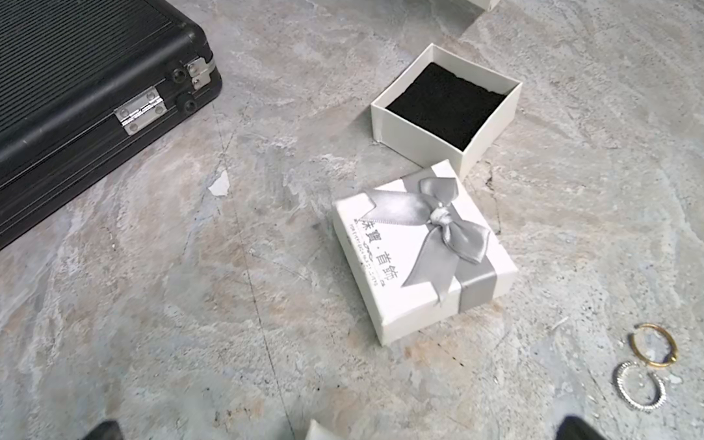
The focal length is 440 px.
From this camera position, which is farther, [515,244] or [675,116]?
[675,116]

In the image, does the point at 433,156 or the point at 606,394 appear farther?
the point at 433,156

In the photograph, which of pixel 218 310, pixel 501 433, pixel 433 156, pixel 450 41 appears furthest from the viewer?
pixel 450 41

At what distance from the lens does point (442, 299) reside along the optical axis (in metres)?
0.216

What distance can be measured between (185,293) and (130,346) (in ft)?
0.130

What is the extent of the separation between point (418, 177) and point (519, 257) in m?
0.075

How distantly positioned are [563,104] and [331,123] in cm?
17.2

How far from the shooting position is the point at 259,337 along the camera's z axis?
0.254m

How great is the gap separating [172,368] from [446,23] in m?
0.331

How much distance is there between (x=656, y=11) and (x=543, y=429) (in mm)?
335

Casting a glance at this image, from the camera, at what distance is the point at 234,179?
31.3 cm

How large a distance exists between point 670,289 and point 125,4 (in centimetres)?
41.3

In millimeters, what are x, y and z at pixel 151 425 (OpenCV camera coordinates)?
(-106, 100, 237)

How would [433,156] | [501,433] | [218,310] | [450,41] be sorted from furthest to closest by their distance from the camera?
1. [450,41]
2. [433,156]
3. [218,310]
4. [501,433]

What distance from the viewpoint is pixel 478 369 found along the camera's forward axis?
23.5cm

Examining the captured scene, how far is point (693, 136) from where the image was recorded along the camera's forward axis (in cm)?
29.4

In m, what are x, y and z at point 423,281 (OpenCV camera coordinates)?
(0.035, 0.027, 0.219)

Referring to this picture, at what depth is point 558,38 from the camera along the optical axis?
35.6 cm

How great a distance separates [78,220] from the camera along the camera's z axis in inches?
12.13

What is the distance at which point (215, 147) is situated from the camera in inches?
13.02

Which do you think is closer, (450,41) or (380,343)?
(380,343)

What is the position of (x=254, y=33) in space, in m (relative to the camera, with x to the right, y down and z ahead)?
(-0.093, -0.166, 0.398)

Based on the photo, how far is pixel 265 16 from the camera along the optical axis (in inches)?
16.17
